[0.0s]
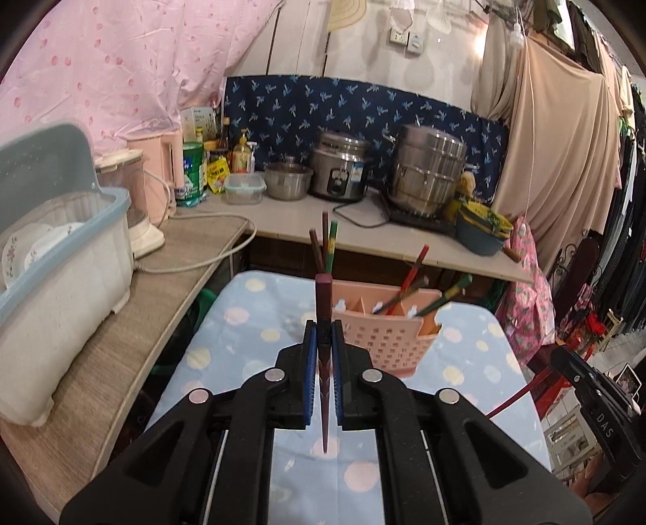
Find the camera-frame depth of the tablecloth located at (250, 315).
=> 0.458 m
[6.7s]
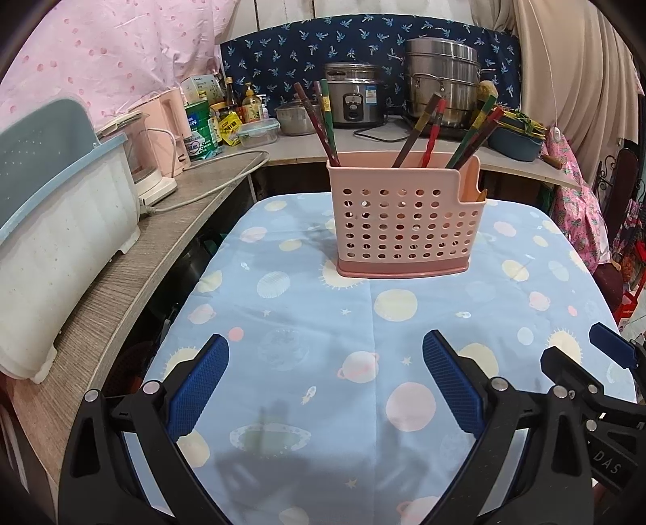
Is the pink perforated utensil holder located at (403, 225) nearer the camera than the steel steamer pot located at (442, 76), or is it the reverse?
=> the pink perforated utensil holder
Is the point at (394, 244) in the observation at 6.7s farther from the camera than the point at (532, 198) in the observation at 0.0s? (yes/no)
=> no
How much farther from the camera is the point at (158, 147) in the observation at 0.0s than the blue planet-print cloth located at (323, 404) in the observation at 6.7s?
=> 0.272 m
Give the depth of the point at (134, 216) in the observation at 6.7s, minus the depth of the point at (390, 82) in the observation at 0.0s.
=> -0.667 m
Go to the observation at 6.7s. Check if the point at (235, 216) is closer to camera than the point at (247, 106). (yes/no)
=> yes
